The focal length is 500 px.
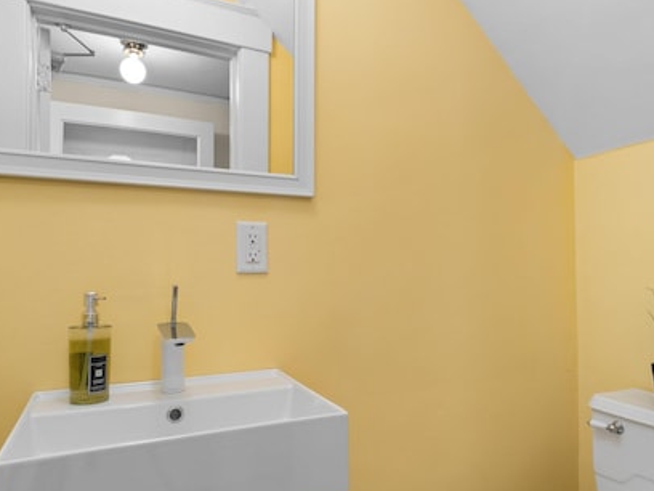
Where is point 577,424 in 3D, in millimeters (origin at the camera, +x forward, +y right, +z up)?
(1557, 828, -589)

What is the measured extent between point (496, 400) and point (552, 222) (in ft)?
1.96

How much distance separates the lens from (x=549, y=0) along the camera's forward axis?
1365 mm

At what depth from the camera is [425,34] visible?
4.68ft

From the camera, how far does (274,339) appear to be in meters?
1.17

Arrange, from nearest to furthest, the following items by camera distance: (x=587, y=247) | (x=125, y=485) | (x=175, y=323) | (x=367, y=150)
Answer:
(x=125, y=485), (x=175, y=323), (x=367, y=150), (x=587, y=247)

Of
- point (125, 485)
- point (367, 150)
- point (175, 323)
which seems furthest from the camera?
point (367, 150)

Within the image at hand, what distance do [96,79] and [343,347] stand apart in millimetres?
815

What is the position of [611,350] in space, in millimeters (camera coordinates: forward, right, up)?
(1467, 876, -324)

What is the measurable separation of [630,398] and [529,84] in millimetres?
958

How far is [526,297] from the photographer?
1.51 meters

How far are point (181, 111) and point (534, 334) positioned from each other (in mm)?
1189

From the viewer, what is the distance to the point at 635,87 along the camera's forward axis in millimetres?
1350

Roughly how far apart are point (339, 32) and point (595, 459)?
1306mm

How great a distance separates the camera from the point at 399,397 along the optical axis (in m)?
1.30

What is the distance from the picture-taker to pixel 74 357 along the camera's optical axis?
956mm

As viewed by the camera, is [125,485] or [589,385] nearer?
[125,485]

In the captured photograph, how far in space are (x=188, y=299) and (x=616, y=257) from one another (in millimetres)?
1239

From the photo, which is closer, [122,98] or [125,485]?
[125,485]

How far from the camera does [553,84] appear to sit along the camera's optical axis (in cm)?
150

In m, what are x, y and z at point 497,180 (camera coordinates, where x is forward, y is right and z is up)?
(1.49, 0.52, 0.19)

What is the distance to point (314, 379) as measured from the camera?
47.6 inches

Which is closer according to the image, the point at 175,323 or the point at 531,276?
the point at 175,323
